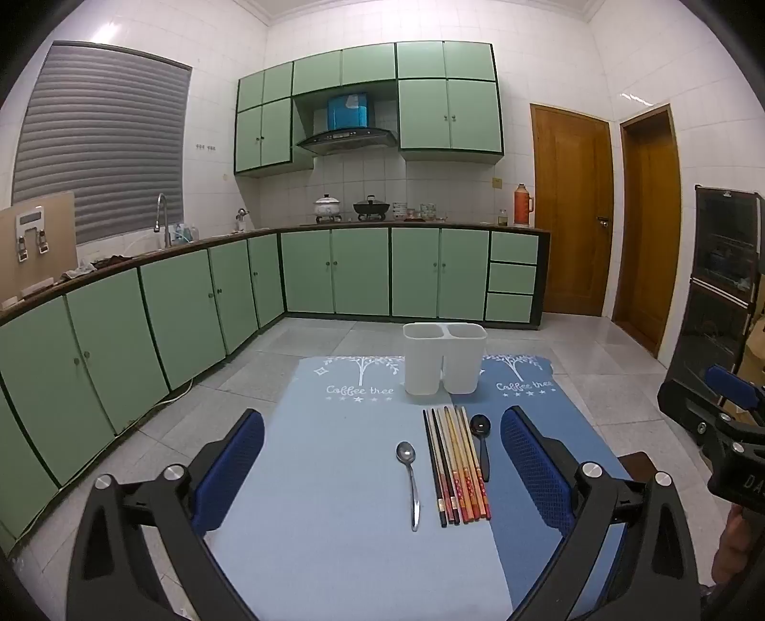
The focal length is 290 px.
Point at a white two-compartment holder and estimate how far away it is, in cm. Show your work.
Pixel: (443, 358)
Opposite edges: (404, 359), (481, 359)
Size in pixels = 481 - 404 = 77 px
Physical size ≈ 14.2 cm
Distance = focal length × physical size / size in pixels = 290 × 14.2 / 77 = 53.5 cm
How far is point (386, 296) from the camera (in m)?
2.26
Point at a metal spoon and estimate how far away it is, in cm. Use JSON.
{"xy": [410, 478], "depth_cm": 35.7}
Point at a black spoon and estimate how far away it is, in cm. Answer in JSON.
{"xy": [481, 442], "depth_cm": 40.4}
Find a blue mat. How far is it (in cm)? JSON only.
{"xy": [335, 526], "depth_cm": 28.4}
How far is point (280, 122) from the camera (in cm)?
196.2
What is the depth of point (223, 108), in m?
1.81
